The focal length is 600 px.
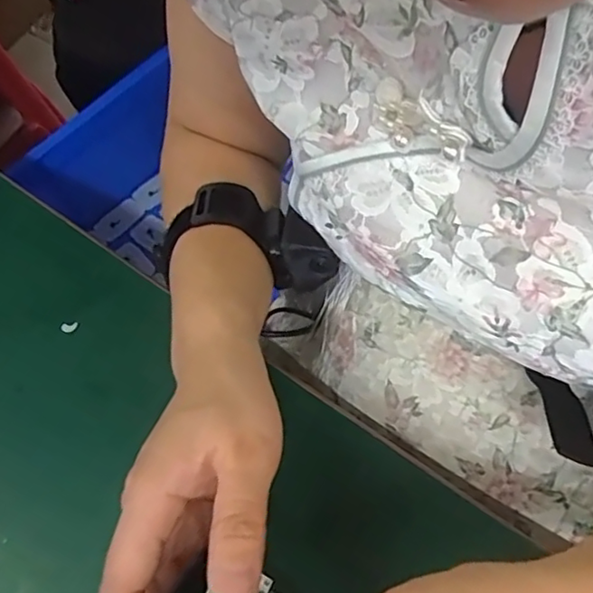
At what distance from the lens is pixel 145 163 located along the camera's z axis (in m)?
0.831

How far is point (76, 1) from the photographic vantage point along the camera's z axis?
0.737m

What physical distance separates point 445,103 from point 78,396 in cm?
27.3

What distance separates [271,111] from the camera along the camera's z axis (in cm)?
27.5

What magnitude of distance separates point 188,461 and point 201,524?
4.0 cm

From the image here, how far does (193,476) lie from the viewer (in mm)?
227

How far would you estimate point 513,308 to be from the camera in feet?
0.770

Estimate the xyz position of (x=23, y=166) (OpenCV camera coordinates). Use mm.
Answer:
(-324, -150, 712)

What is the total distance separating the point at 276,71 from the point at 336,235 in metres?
0.076

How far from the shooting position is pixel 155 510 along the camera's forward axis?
0.219 meters

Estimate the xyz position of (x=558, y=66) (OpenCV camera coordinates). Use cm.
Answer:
(7.2, -6.3, 17.4)

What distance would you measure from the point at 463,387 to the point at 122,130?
61.3 centimetres

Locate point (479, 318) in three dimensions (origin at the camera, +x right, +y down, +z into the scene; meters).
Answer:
(0.074, 0.010, 0.248)

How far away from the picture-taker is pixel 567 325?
223mm

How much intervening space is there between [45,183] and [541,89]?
26.87 inches

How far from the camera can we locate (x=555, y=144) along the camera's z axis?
0.612 ft

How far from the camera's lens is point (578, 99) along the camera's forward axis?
175mm
